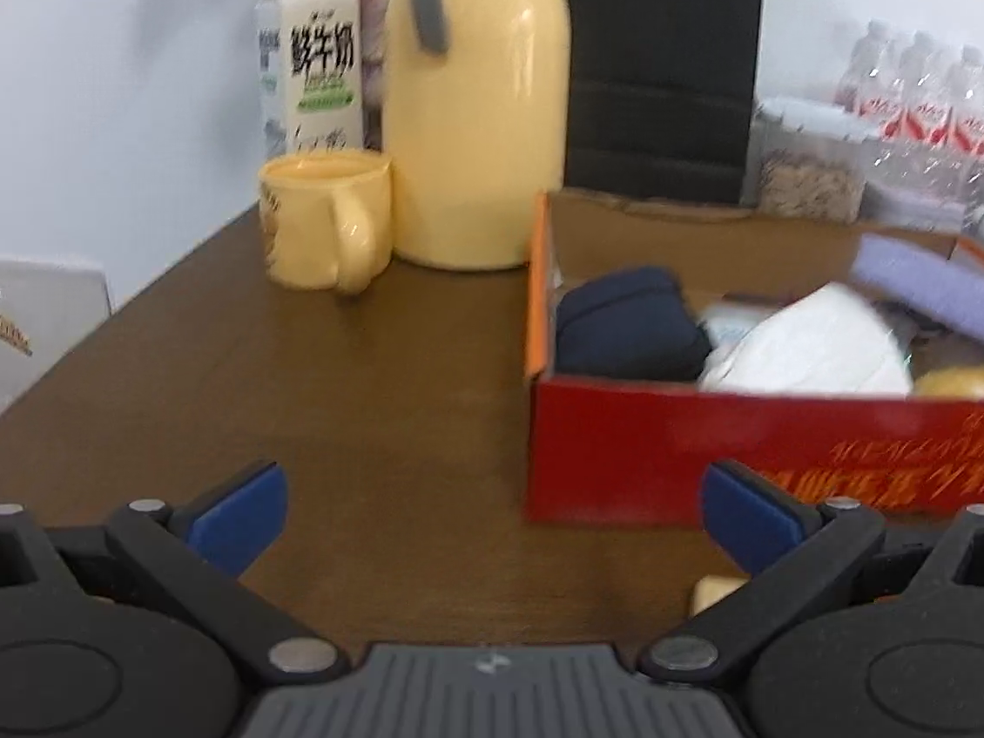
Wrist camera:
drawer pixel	no drawer visible
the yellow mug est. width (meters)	0.092
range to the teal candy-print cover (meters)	no teal candy-print cover in view
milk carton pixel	[309, 59]
